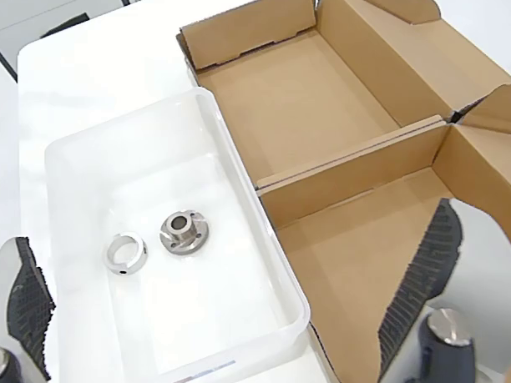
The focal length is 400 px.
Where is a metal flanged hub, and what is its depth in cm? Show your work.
Position in the image: (184, 231)
Edge pixels: (181, 211), (187, 254)
Size in the image = sqrt((187 - 181)^2 + (254 - 211)^2) = 43 px
Actual size ≈ 4.8 cm
Depth = focal length * actual size / size in the image = 400 * 4.8 / 43 = 44.7 cm
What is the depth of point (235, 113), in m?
0.56
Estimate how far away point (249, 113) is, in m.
0.55
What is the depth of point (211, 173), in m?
0.51
